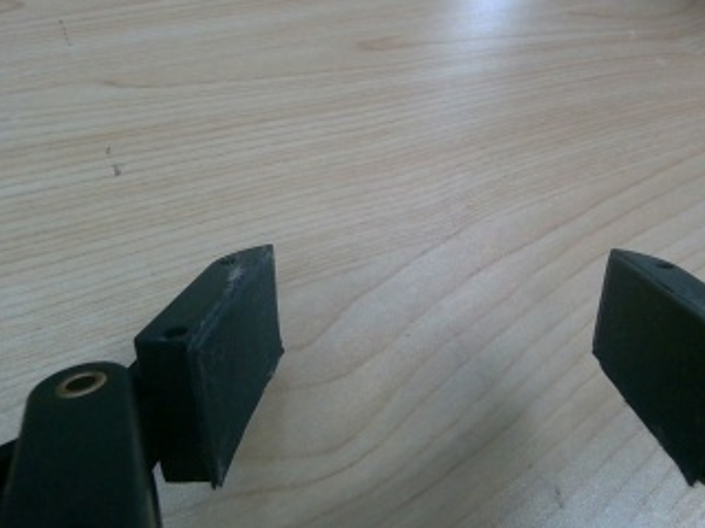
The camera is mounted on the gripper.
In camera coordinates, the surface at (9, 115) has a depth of 0.149 meters.
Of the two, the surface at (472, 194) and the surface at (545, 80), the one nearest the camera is the surface at (472, 194).
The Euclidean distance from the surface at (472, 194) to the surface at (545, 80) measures 0.079 meters.
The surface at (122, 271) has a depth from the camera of 0.124 meters.
